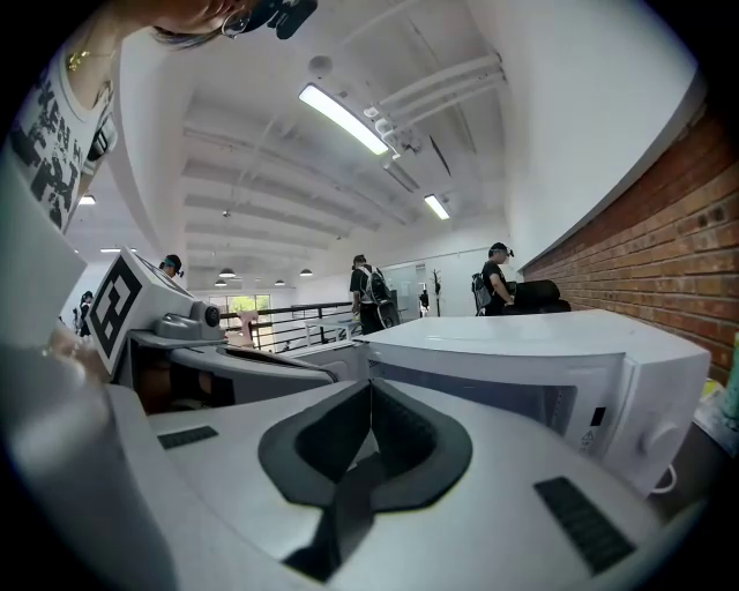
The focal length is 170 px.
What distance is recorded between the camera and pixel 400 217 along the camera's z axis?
4.630 metres

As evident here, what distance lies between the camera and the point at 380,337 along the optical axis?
0.292 m

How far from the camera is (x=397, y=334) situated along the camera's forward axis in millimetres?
307

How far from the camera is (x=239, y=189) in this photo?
108.89 inches

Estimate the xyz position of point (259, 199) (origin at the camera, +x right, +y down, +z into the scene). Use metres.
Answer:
(-2.578, -2.158, 3.297)

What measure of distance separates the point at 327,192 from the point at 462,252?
12.252 feet

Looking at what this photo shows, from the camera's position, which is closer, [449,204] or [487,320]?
[487,320]

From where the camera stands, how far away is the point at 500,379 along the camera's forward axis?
0.148m

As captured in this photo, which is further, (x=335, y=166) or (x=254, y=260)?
(x=254, y=260)

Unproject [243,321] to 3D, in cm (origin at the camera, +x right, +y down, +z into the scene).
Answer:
(-197.8, 43.4, 230.5)

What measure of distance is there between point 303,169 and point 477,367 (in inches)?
137.38

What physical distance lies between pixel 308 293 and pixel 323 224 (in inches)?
83.71

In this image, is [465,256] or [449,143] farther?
[465,256]

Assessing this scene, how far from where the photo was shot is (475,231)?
162.04 inches

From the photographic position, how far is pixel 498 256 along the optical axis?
1.826 meters

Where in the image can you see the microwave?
[543, 359]

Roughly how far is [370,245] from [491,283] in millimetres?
4316

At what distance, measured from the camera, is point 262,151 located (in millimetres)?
1862
